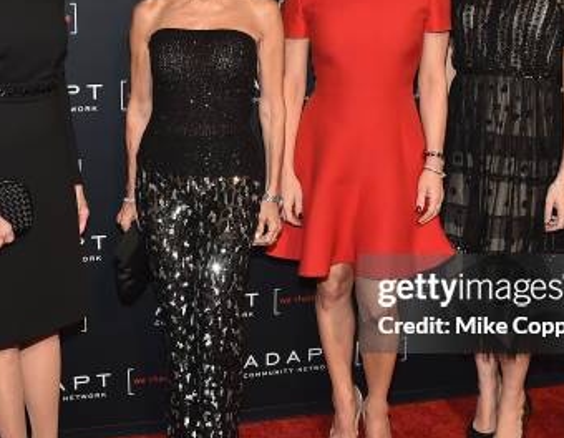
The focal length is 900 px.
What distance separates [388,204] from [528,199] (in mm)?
463

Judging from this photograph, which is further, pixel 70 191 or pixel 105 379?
pixel 105 379

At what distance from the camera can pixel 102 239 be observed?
326cm

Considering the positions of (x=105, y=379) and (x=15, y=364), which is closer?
(x=15, y=364)

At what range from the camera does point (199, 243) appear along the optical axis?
110 inches

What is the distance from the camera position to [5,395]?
2.69 m

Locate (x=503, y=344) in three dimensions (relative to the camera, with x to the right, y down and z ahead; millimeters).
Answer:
(776, 438, 3182)

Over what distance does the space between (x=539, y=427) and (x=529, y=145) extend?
1207 millimetres

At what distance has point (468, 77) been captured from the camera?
296cm

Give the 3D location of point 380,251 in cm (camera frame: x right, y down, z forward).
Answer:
(32, 11, 296)

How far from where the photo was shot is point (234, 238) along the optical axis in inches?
110

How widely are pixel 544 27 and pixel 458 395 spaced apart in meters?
1.65

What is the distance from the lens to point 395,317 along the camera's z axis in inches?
123

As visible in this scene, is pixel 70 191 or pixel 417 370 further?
pixel 417 370

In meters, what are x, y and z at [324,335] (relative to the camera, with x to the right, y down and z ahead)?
(0.15, 0.41, 3.18)

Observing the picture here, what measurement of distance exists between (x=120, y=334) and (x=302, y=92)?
1173 millimetres

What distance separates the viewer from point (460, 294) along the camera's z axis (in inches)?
131

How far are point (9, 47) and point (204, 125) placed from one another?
0.62 meters

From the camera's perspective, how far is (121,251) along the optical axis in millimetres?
2915

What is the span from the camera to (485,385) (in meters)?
3.35

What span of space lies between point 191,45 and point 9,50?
54 centimetres
